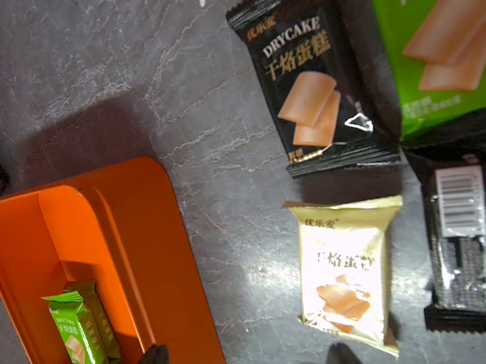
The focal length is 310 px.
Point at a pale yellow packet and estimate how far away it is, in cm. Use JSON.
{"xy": [344, 240], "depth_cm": 15.0}
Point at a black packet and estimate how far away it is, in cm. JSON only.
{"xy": [295, 8], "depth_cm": 13.0}
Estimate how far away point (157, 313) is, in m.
0.191
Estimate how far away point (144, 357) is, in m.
0.087
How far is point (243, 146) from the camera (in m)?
0.180
